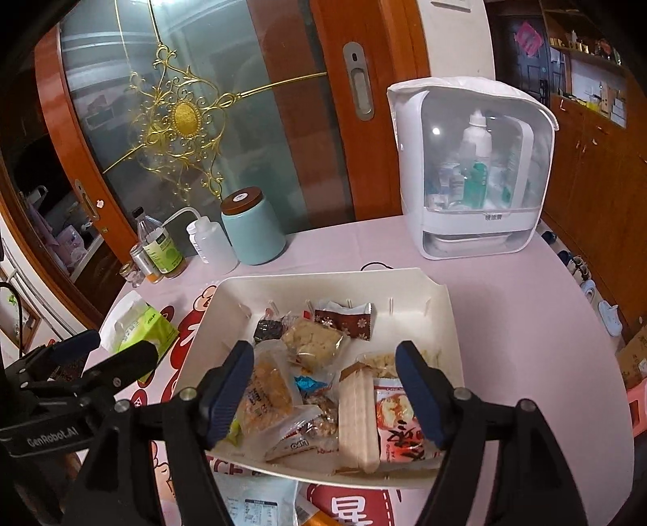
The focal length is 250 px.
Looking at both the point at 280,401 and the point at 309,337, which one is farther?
the point at 309,337

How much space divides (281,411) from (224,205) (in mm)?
380

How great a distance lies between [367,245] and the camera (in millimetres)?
482

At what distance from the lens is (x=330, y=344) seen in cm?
31.3

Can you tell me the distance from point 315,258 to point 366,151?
0.245 m

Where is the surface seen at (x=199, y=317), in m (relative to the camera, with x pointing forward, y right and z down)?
(0.438, -0.243, 0.076)

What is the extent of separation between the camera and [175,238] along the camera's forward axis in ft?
1.947

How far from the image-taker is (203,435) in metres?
0.061

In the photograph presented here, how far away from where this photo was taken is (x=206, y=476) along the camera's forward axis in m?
0.043

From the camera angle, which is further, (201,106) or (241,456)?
(201,106)

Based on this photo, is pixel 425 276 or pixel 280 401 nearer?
pixel 280 401

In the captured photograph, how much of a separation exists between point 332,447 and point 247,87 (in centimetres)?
59.9

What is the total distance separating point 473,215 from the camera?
31.4 cm

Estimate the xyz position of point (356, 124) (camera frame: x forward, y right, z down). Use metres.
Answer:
(0.411, 0.064, -0.299)

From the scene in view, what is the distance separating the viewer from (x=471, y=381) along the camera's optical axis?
0.261m

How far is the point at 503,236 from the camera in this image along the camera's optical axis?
0.352m

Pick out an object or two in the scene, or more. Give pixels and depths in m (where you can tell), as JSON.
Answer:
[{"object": "clear blue-printed bag", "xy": [259, 506]}, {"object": "white cabinet", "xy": [469, 174], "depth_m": 0.306}, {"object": "white bin", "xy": [404, 283], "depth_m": 0.314}, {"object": "green tissue pack", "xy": [140, 324], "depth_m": 0.356}, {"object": "red packet", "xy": [398, 423], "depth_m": 0.204}, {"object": "long beige cracker pack", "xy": [356, 417], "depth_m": 0.226}]

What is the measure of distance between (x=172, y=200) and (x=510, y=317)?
2.516 feet
